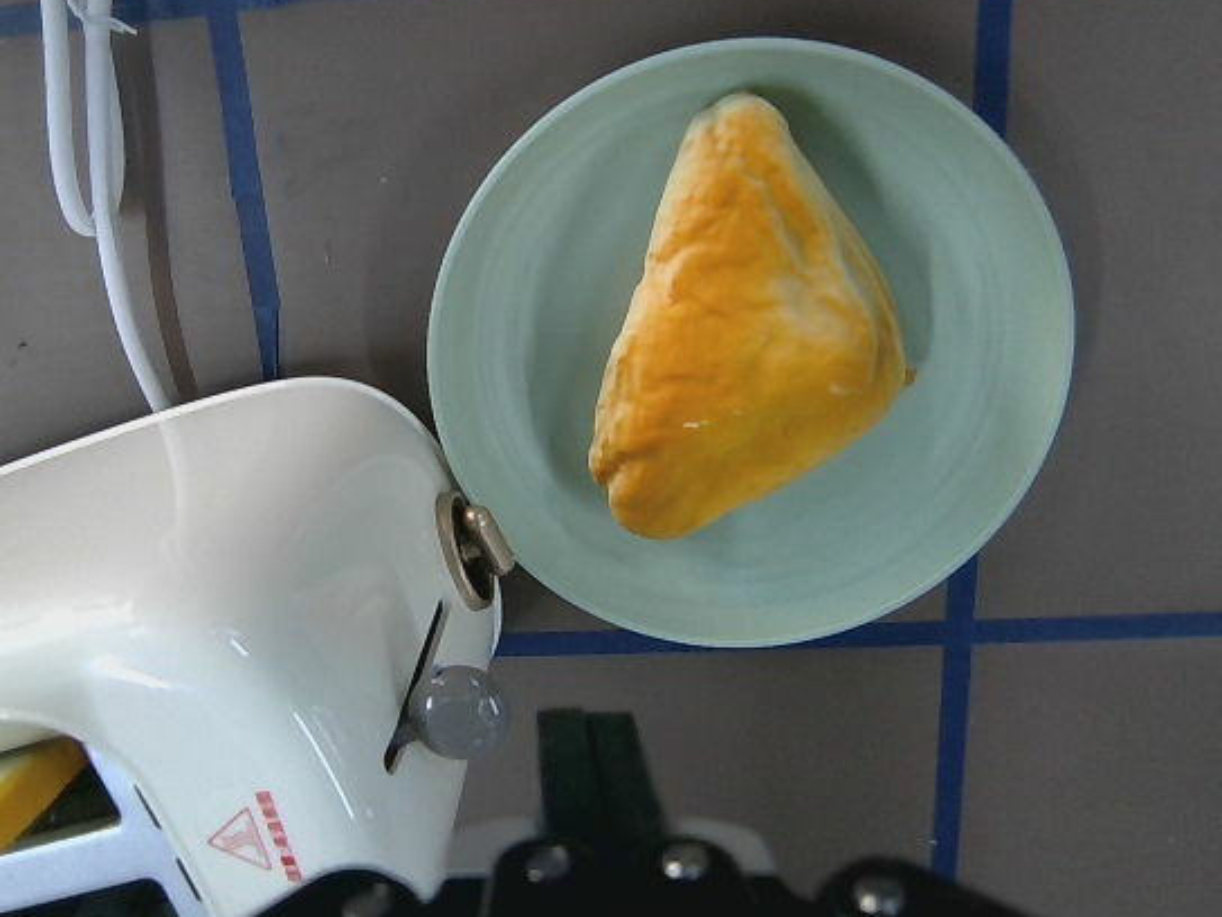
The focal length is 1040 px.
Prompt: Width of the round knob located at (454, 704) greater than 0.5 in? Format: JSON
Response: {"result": true}

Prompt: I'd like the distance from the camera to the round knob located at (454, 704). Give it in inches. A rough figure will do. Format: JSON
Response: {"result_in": 10}

